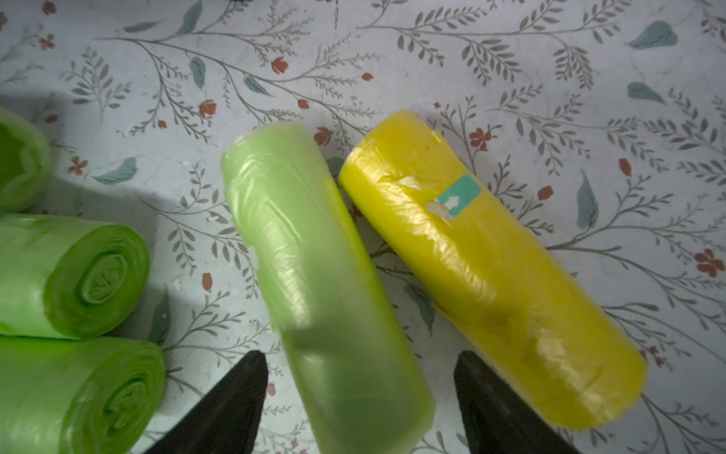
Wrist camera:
[request] Tell me the coordinates of the teal sticker in the camera's frame of reference, where the axes are x right, y down, z forward, in mm.
[reply] (39, -9, 105)
